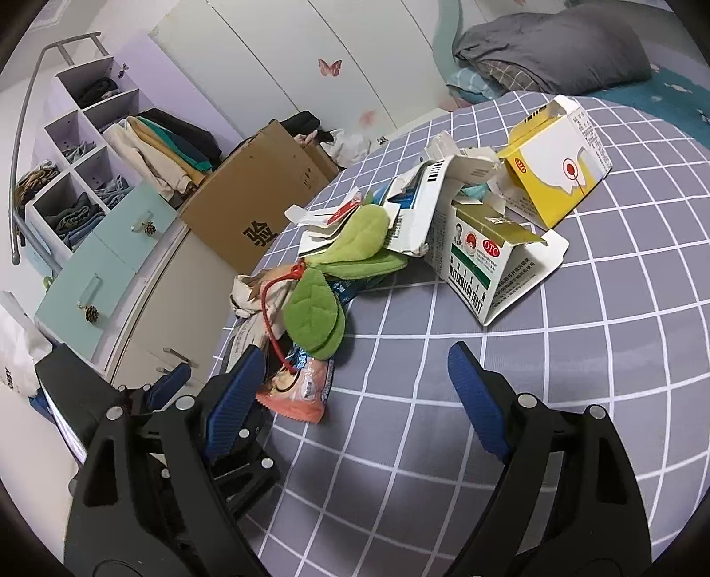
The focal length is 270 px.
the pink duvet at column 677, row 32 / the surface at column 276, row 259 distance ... Can't see any pink duvet.
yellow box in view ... Yes.
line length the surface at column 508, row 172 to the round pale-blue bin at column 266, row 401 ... Not in frame.
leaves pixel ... column 315, row 311
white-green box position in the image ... column 484, row 266
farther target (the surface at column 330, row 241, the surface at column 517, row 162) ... The surface at column 330, row 241.
